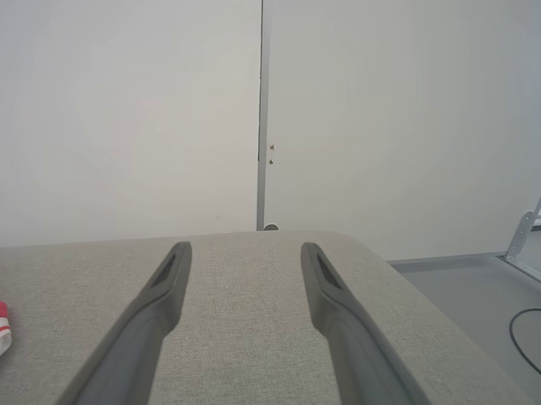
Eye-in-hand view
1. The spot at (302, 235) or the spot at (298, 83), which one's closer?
The nearer one is the spot at (302, 235).
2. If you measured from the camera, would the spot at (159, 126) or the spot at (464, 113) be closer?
Pretty sure it's the spot at (159, 126).
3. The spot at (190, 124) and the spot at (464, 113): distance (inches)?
That's roughly 27.5 inches.
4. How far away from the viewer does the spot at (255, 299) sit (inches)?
Its depth is about 12.5 inches.
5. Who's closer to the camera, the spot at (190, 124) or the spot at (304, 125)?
The spot at (190, 124) is closer to the camera.
